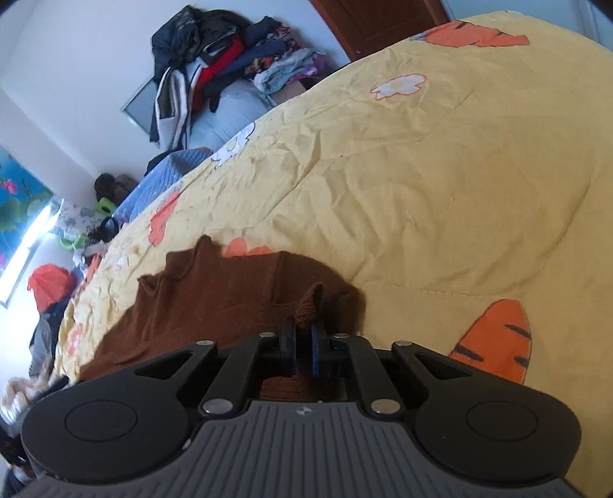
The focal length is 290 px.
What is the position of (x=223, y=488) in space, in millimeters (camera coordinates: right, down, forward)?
(-13, 37, 33)

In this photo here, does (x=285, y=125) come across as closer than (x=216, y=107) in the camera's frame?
Yes

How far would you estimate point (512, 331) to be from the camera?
0.099 metres

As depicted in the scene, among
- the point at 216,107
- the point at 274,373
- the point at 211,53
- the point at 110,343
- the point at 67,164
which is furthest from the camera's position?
the point at 67,164

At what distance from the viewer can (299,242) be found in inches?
8.66

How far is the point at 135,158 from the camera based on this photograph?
7.379 ft

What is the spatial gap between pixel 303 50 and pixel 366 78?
5.255ft

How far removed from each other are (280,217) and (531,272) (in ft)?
0.665

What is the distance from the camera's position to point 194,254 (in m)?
0.299

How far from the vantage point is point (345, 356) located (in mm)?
91

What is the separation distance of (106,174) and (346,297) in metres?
3.041

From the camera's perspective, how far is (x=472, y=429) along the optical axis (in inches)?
1.73

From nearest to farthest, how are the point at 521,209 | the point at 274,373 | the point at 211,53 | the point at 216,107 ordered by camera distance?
the point at 274,373, the point at 521,209, the point at 211,53, the point at 216,107

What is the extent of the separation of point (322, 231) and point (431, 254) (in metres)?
0.087

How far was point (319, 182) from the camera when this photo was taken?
0.248 metres

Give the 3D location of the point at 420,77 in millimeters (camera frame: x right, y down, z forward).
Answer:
(129, -199, 250)

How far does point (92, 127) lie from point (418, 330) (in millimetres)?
2973

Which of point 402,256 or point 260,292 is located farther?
point 260,292

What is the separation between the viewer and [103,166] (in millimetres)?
2247

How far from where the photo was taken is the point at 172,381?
6.2 centimetres

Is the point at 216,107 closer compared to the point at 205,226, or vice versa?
the point at 205,226

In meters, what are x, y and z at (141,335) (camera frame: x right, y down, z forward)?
(-0.194, 0.093, 0.293)

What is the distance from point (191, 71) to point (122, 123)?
1.098 metres
